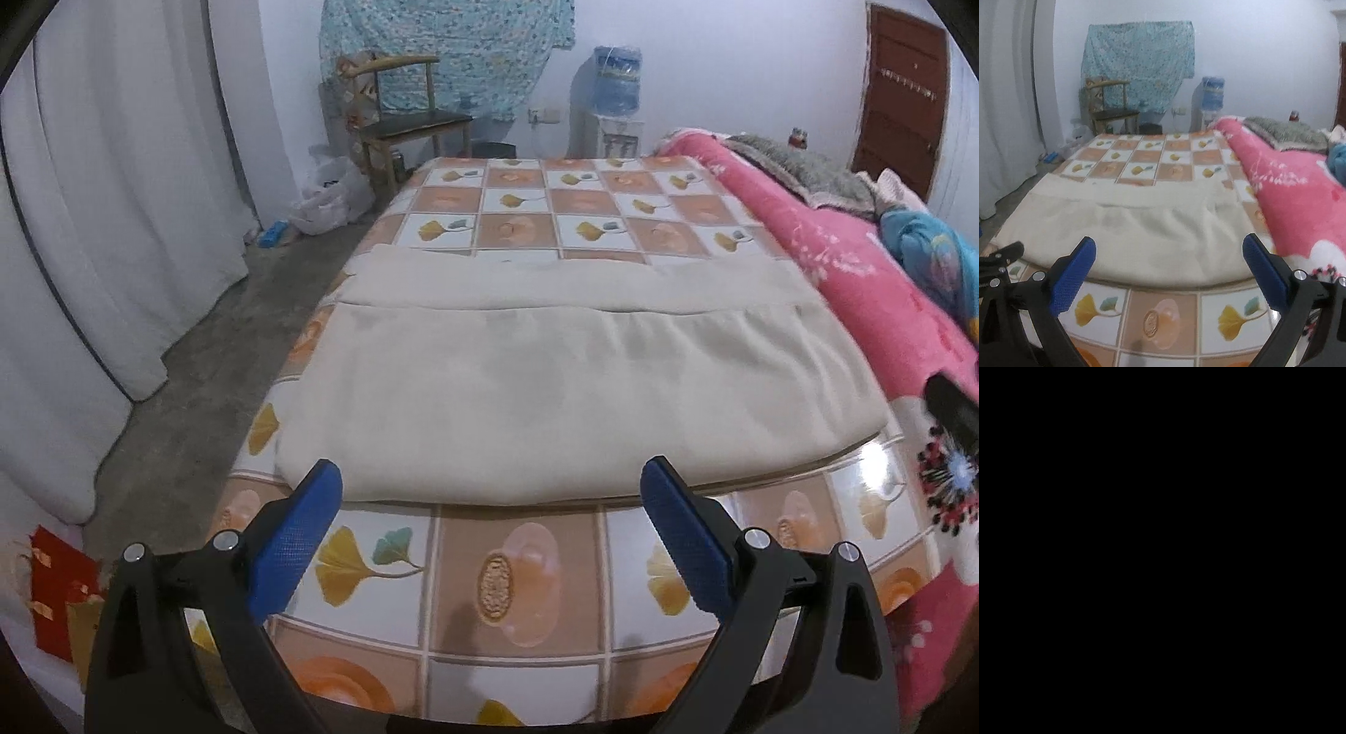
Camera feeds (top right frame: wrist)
depth of the plush pink blanket seen at 1318,205
(in mm) Roughly is fine. 308 millimetres.
Depth-wise, the point at 1073,137 or the point at 1219,148: which comes first? That would be the point at 1219,148.
Order the point at 1259,132 and the point at 1154,226 by distance to the camera: which is closest? The point at 1154,226, I think.
Straight-line distance, the plush pink blanket seen at 1318,205 to the point at 1219,148 in mm? Roughly is fine. It comes to 387 millimetres.
